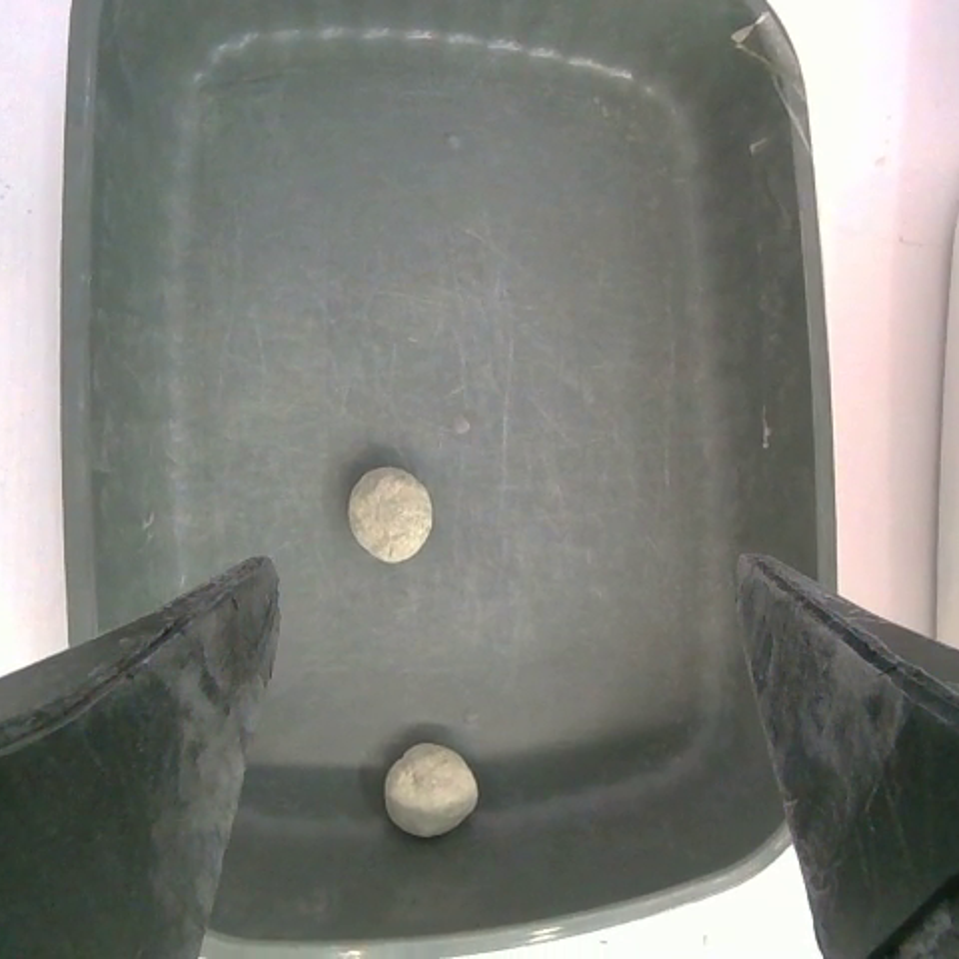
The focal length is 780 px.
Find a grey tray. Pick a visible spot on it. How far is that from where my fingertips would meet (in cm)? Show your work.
Where the fingertips would meet: pixel (505, 578), depth ≈ 14.9 cm
Grey tray: pixel (486, 248), depth ≈ 32.3 cm
Ahead = object depth - fingertip depth = 32.3 - 14.9 = 17.4 cm
Right of the fingertips ≈ -1.1 cm
Down from the fingertips ≈ -11.5 cm
Straight-line distance = √(ahead² + right² + down²) = √(17.4² + (-1.1)² + (-11.5)²) = 20.9 cm
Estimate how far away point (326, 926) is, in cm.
24.7
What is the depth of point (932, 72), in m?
0.380
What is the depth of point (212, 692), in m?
0.118
